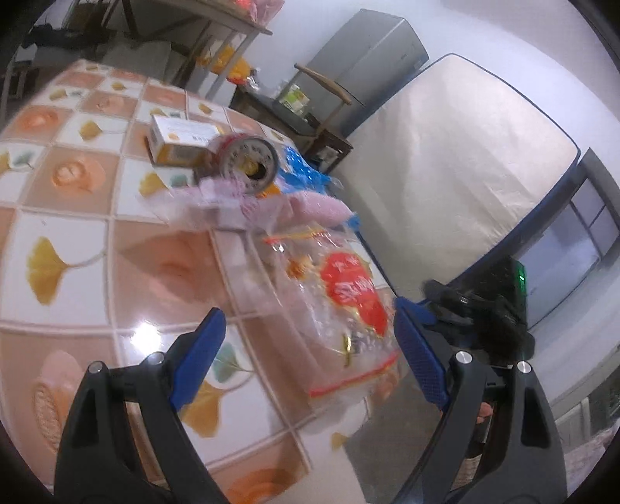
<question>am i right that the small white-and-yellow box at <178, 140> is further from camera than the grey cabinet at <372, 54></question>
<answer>No.</answer>
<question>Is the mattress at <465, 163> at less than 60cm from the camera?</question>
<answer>No.</answer>
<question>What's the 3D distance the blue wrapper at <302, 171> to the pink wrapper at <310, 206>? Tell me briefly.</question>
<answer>About 18.8cm apart.</answer>
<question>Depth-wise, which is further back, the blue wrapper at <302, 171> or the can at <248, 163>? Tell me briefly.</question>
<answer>The blue wrapper sits farther back.</answer>
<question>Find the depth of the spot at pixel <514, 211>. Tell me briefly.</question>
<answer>Roughly 111.8cm.</answer>
